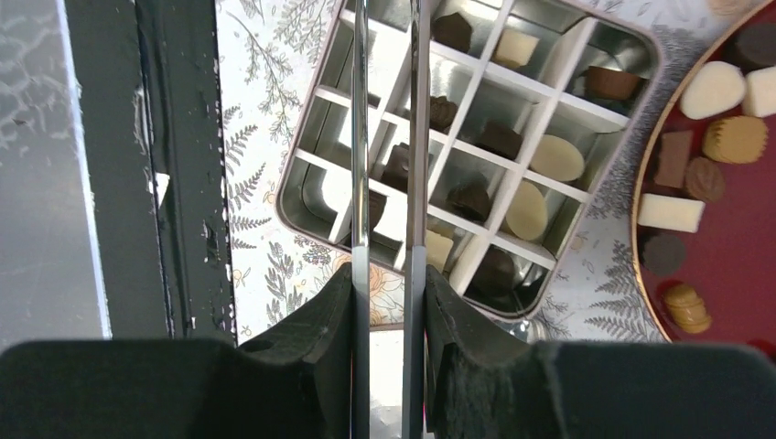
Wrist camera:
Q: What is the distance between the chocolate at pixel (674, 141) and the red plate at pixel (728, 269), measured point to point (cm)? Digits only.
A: 10.5
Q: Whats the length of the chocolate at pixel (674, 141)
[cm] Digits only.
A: 3.4
